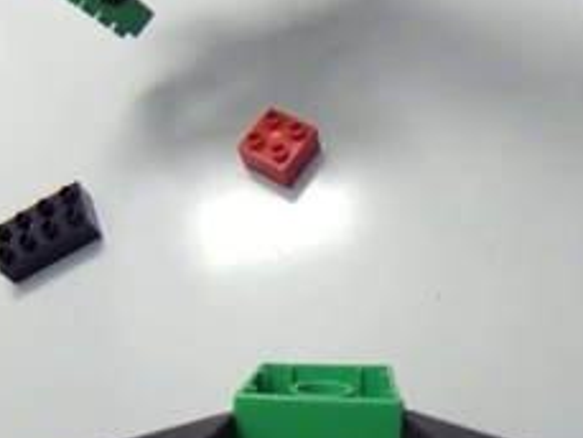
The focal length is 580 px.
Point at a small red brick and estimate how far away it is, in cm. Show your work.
Location: (278, 148)
Edge pixels: (251, 132), (308, 161)
Apparent size = √((308 − 251)² + (161 − 132)²) = 64 px
Real size ≈ 3.4 cm
Depth = focal length × real size / apparent size = 580 × 3.4 / 64 = 30.8 cm
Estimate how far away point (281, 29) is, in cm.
36.3
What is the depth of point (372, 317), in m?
0.278
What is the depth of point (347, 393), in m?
0.120
